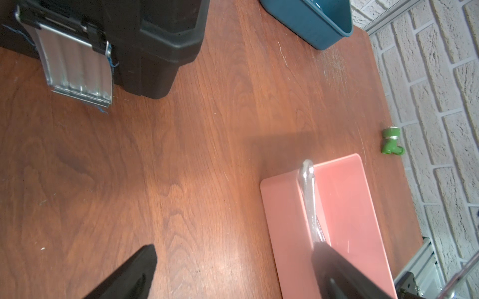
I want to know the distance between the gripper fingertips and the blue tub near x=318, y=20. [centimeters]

42.6cm

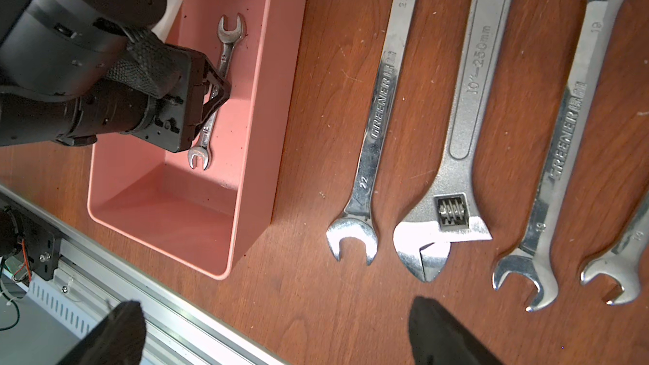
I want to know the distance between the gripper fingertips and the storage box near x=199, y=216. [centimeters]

24.6cm

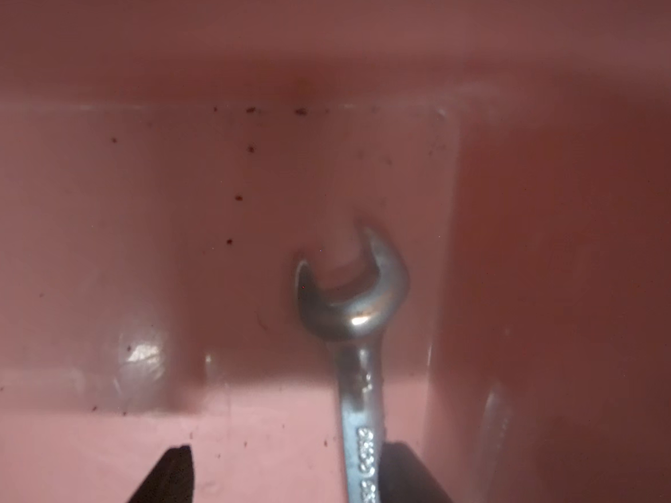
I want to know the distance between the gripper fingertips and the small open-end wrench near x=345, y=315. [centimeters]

3.4cm

